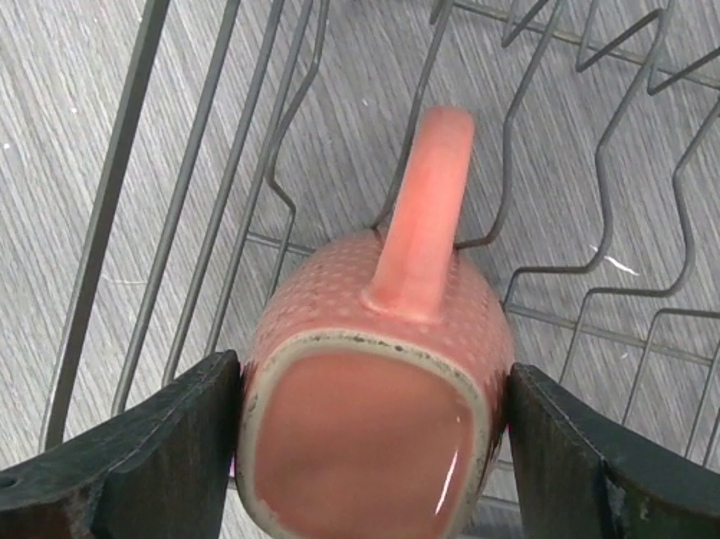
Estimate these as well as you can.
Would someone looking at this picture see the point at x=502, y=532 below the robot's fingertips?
yes
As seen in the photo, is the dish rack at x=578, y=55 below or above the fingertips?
above
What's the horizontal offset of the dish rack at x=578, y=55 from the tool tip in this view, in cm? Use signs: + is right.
8.5
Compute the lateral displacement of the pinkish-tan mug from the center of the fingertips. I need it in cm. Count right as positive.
0.1
